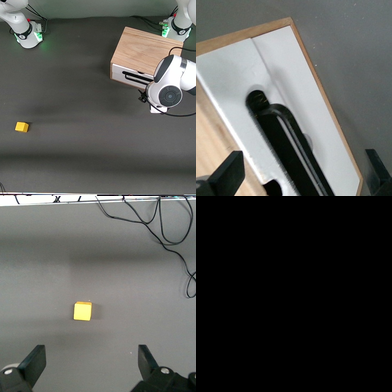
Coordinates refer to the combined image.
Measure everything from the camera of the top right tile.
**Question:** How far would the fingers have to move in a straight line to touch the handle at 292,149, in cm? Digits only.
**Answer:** 6

